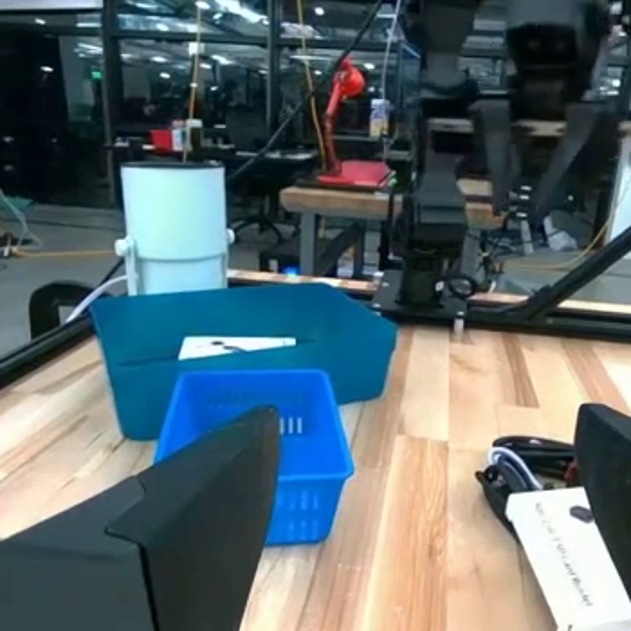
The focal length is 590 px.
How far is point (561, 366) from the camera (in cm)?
67.0
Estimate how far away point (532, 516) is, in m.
0.321
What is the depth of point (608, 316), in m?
0.790
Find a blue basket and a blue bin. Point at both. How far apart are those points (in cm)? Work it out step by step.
Blue basket: at (215, 395), depth ≈ 45.4 cm
Blue bin: at (363, 345), depth ≈ 52.9 cm
Gap across the image ≈ 11.9 cm
Depth gap = 52.9 − 45.4 = 7.5 cm
Total distance = √(gap across the image² + depth gap²) = √(11.9² + 7.5²) = 14.1 cm
